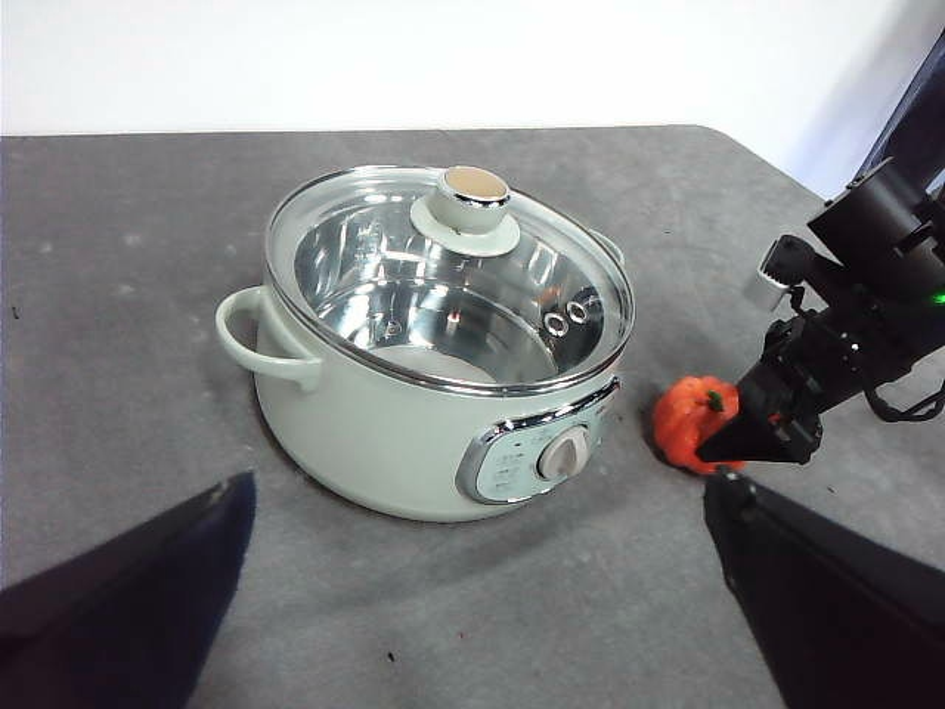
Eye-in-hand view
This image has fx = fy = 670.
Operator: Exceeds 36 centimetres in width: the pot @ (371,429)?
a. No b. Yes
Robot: a.
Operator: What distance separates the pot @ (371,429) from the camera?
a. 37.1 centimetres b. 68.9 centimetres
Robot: a.
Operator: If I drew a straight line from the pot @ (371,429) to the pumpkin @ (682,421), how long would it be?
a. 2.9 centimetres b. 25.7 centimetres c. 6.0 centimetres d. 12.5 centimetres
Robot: b.
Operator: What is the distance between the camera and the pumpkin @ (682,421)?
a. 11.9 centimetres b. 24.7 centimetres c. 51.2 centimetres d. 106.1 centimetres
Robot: c.
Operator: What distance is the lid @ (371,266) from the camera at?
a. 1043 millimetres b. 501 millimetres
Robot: b.
